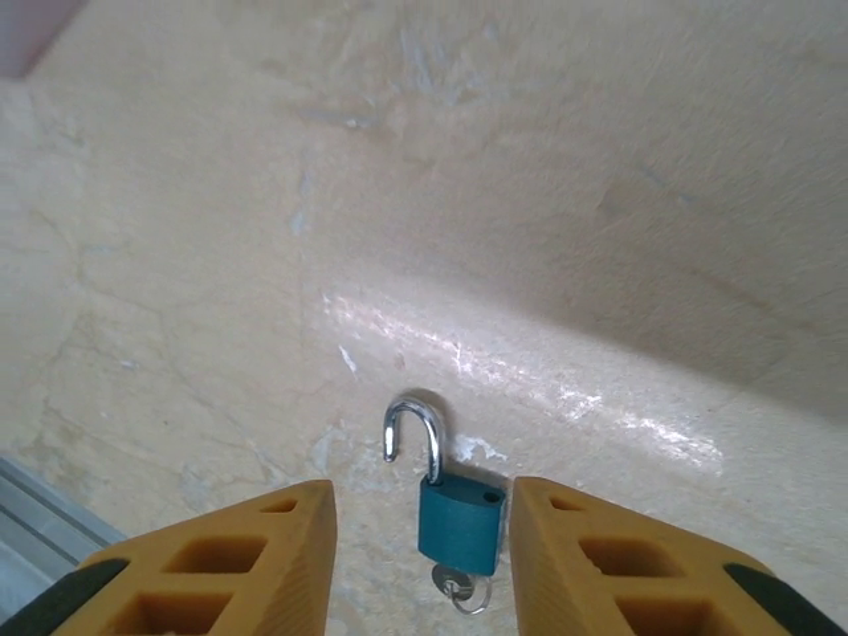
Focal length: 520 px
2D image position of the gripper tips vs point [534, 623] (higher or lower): higher
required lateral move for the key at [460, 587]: right
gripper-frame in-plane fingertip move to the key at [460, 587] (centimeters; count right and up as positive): [1.1, -7.8]
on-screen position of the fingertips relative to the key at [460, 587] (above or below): above
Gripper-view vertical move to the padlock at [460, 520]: down
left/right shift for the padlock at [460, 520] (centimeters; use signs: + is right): 1.0
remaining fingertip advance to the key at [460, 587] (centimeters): 3.9
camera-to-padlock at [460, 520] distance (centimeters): 14.6
